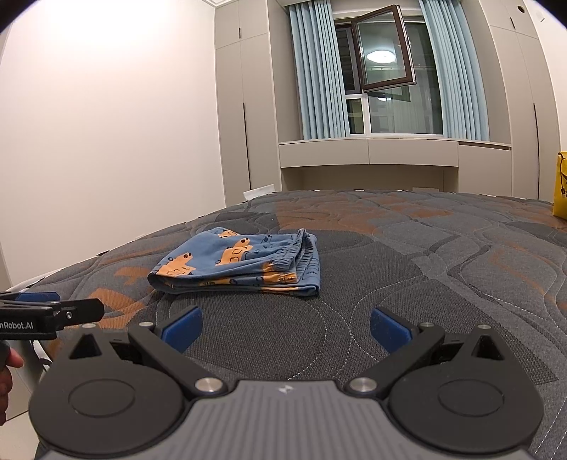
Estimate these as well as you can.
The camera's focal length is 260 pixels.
**Question:** Answer this for the image: the spot at pixel [365, 94] closer to the camera than the spot at pixel [463, 81]? Answer yes or no.
**Answer:** no

**Question:** The spot at pixel [130, 78] or the spot at pixel [430, 127]: which one is nearer the camera?
**Answer:** spot at pixel [130, 78]

**Question:** What depth does the camera see the spot at pixel [268, 246] at? [cm] Just the number.
**Answer:** 40

**Question:** For this image, determine the depth of the spot at pixel [87, 187]. [cm] Just the number.
**Answer:** 114

**Question:** Find the distance between the spot at pixel [209, 181] and the camera. [cm] Just the number.
**Answer:** 206

**Question:** Estimate the distance that separates the spot at pixel [268, 246] and the spot at pixel [463, 81]. [cm] Just the number.
**Answer:** 244

**Question:** Taking depth into account, what's the distance between the spot at pixel [87, 187] and the spot at pixel [365, 94]? [cm] Just the number.
**Answer:** 240

